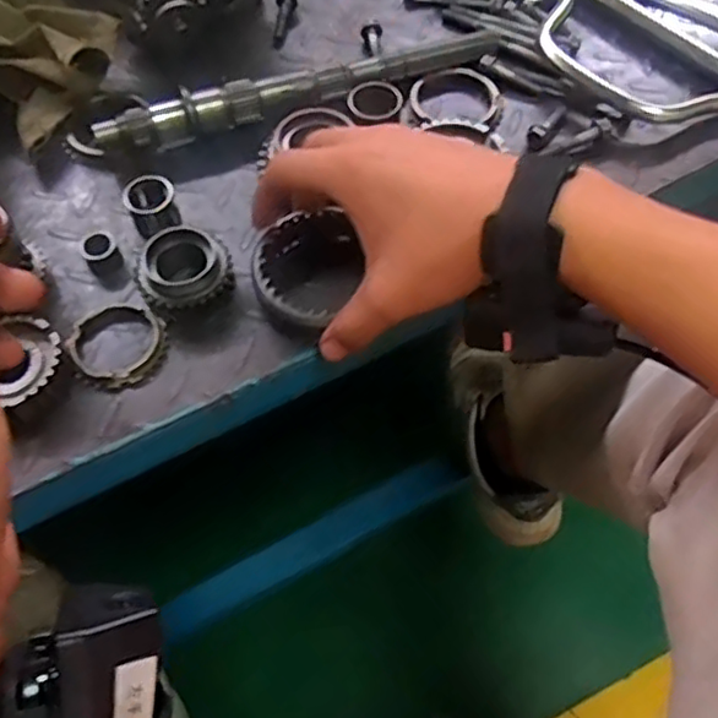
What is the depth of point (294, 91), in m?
0.490
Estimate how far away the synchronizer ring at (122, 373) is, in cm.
41.7
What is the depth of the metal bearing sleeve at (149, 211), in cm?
45.8
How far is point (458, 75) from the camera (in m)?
0.510
